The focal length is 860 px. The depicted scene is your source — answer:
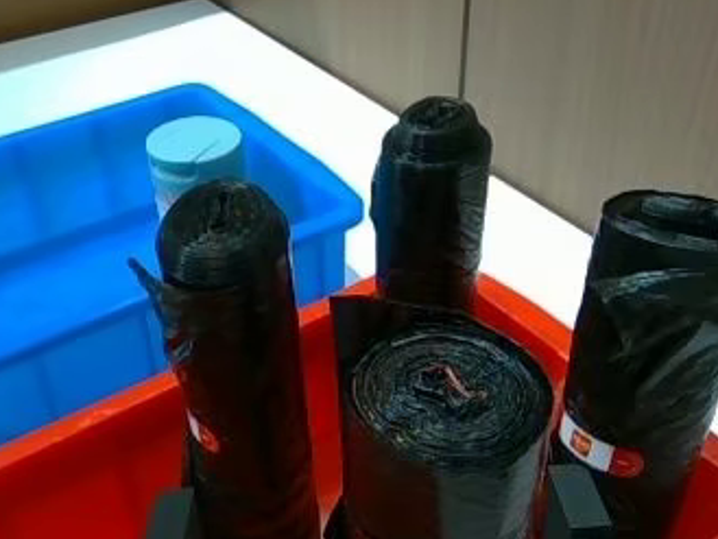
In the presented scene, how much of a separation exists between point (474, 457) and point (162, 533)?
6.5 centimetres

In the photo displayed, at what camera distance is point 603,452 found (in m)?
0.266

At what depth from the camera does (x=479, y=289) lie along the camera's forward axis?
365 mm

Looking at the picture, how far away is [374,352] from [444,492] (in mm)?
37

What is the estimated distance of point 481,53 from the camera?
542mm

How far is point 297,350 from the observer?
0.265 metres

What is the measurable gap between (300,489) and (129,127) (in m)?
0.282

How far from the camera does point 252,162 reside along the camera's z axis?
479mm

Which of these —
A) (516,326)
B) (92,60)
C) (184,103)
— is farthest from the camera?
(92,60)

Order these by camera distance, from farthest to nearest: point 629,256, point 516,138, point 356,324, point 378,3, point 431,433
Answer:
point 378,3 → point 516,138 → point 629,256 → point 356,324 → point 431,433

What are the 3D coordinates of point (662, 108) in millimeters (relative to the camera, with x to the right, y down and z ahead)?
(158, -84, 444)

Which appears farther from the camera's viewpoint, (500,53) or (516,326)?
(500,53)

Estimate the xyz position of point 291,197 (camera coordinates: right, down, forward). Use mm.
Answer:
(-36, -39, 460)

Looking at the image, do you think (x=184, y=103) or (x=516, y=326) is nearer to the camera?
(x=516, y=326)

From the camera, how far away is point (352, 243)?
0.510 m

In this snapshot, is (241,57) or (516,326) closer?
(516,326)

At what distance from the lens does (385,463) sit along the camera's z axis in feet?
0.605

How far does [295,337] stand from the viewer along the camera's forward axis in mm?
261

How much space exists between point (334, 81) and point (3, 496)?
465mm

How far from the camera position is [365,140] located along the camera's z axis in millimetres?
612

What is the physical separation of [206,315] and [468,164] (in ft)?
0.351

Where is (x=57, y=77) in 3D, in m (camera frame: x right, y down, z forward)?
(-0.247, -0.158, 0.695)

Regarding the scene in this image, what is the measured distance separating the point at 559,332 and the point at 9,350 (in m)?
0.216
